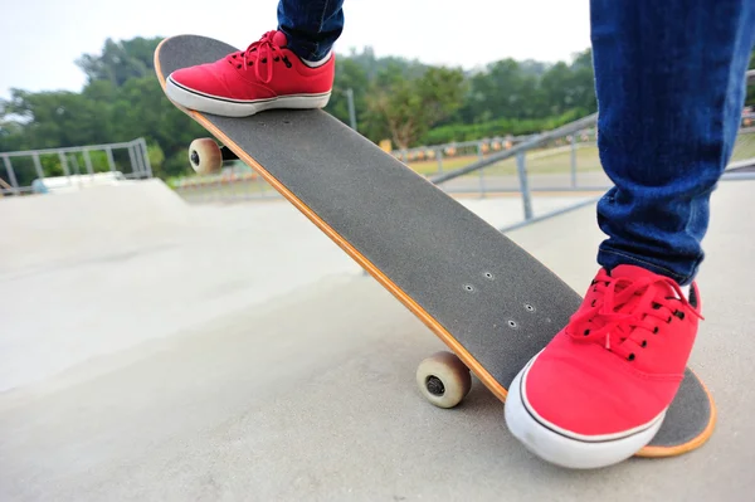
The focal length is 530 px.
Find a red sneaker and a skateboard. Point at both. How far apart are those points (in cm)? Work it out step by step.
Red sneaker: pixel (605, 371), depth: about 44.3 cm
Skateboard: pixel (415, 247), depth: about 64.8 cm
Gap across the image: about 17.8 cm
Depth gap = 64.8 - 44.3 = 20.5 cm
Straight-line distance = sqrt(gap across the image^2 + depth gap^2) = sqrt(17.8^2 + 20.5^2) = 27.1 cm
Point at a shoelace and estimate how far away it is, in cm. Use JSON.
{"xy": [627, 312], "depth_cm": 45.8}
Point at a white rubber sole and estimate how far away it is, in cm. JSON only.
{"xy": [239, 105], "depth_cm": 79.3}
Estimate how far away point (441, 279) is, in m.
0.609
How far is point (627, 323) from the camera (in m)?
0.453
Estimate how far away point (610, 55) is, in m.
0.443
